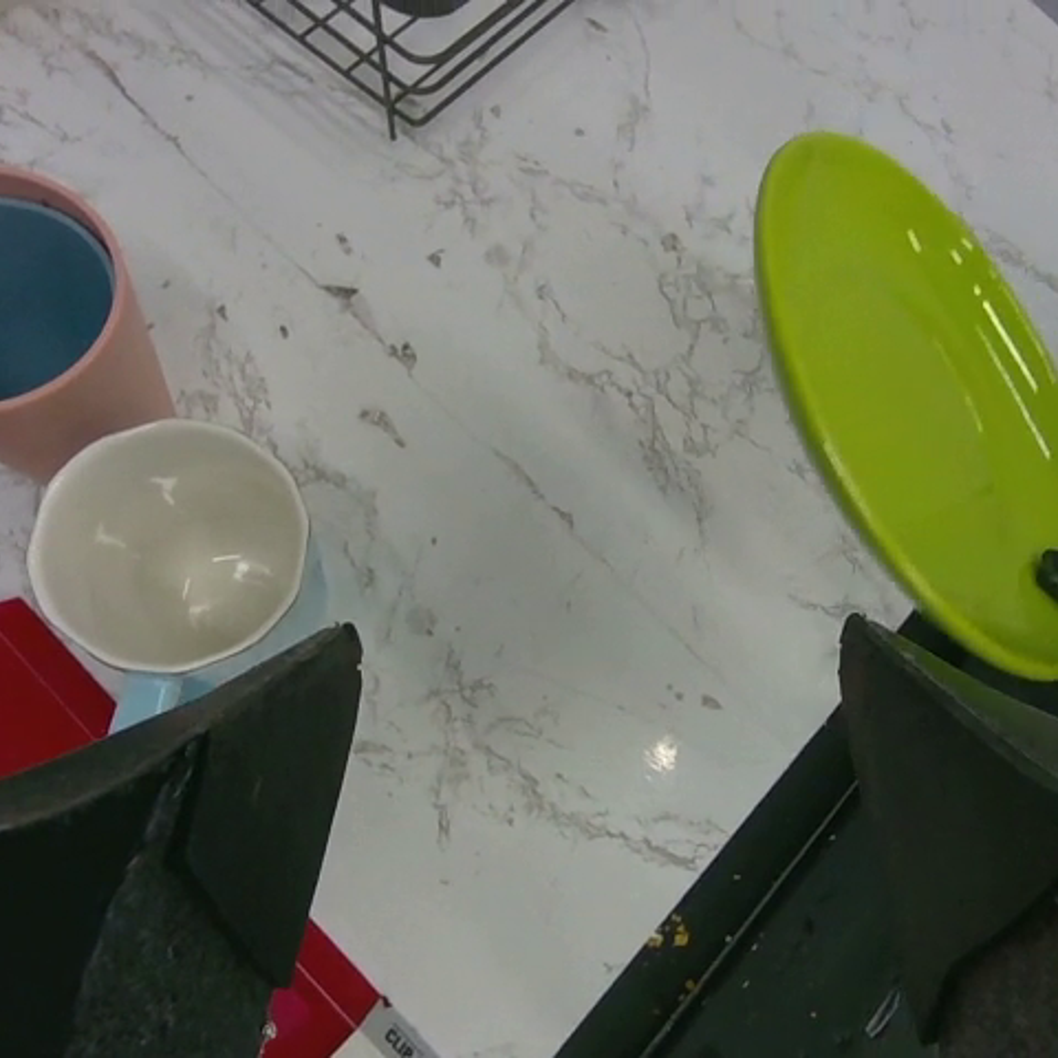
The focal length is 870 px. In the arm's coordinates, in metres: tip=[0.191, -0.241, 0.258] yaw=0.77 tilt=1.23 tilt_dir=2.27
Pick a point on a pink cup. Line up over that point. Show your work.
Pink cup: pixel (12, 331)
Going straight down, the gripper lands at: (498, 759)
Error right in the image ~ -0.195 m
Error up in the image ~ 0.149 m
Image right, in the arm's axes = (cos(yaw), sin(yaw)) = (cos(0.77), sin(0.77)) = (0.718, 0.696)
Image up, in the arm's axes = (-sin(yaw), cos(yaw)) = (-0.696, 0.718)
Move = error right * image right + error up * image up = -0.195 * (0.718, 0.696) + 0.149 * (-0.696, 0.718) = (-0.244, -0.029) m
Goal = tip + move = (0.191, -0.241) + (-0.244, -0.029) = (-0.053, -0.270) m
Length of the move = sqrt((-0.244)**2 + (-0.029)**2) = 0.246 m
Lined up already (within 0.02 m)? 0.246 >= 0.02, so no
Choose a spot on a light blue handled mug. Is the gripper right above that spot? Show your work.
Light blue handled mug: pixel (173, 552)
Going straight down, the gripper lands at: (498, 759)
Error right in the image ~ -0.141 m
Error up in the image ~ 0.081 m
Image right, in the arm's axes = (cos(yaw), sin(yaw)) = (cos(0.77), sin(0.77)) = (0.718, 0.696)
Image up, in the arm's axes = (-sin(yaw), cos(yaw)) = (-0.696, 0.718)
Move = error right * image right + error up * image up = -0.141 * (0.718, 0.696) + 0.081 * (-0.696, 0.718) = (-0.158, -0.040) m
Goal = tip + move = (0.191, -0.241) + (-0.158, -0.040) = (0.033, -0.281) m
Length of the move = sqrt((-0.158)**2 + (-0.040)**2) = 0.163 m
Lined up (within 0.02 m)? 0.163 >= 0.02, so no
